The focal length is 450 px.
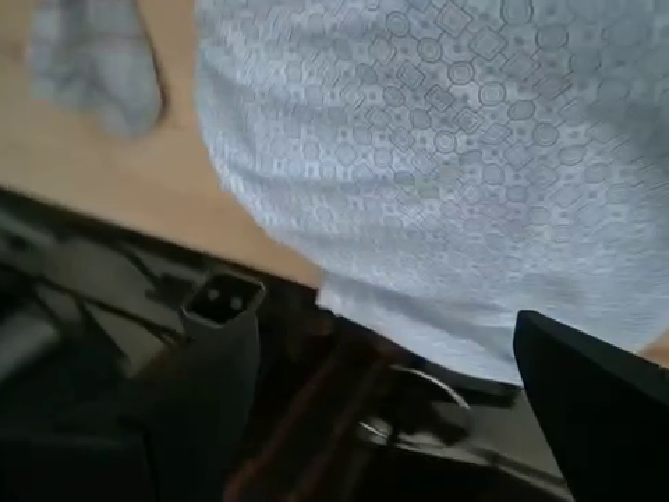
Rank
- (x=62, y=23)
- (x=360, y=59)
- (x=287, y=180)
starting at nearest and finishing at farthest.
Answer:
(x=360, y=59)
(x=287, y=180)
(x=62, y=23)

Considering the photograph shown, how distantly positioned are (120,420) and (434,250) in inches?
4.95

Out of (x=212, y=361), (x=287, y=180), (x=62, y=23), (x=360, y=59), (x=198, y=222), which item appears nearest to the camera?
(x=212, y=361)

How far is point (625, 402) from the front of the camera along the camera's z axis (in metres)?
0.068

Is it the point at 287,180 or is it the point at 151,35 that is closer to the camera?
the point at 287,180

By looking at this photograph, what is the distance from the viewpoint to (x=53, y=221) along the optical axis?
1.246 feet

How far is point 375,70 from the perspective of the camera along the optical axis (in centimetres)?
12.7

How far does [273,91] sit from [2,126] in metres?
0.284

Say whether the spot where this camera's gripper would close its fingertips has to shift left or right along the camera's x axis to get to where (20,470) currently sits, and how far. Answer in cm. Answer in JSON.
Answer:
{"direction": "left", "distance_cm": 4.1}

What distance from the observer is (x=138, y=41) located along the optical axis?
239 millimetres

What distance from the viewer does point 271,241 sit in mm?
292

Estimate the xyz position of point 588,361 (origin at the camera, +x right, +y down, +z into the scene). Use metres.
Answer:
(0.044, 0.019, 0.076)

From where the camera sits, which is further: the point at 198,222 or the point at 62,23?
the point at 198,222

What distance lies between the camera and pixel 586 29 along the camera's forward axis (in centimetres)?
9.8

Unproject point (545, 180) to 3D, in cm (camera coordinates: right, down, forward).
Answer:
(5.8, -1.9, 12.1)

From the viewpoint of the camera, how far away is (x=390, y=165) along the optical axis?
0.147m

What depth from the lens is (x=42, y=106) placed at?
0.301 meters

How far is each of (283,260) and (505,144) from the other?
0.198 metres

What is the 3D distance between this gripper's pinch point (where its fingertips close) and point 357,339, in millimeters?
207

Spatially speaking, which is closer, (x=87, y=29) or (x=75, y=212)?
(x=87, y=29)

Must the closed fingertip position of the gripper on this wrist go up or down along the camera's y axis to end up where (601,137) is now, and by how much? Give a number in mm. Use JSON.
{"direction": "up", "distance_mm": 47}

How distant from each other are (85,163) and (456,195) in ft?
0.926

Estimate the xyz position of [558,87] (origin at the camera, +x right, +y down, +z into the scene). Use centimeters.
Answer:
(5.5, -4.0, 10.8)

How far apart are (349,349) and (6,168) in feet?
1.001

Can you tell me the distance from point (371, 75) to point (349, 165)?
36mm

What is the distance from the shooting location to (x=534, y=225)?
13.3cm

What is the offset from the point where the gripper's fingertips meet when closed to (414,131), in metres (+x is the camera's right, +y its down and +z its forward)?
(0.010, -0.054, 0.024)
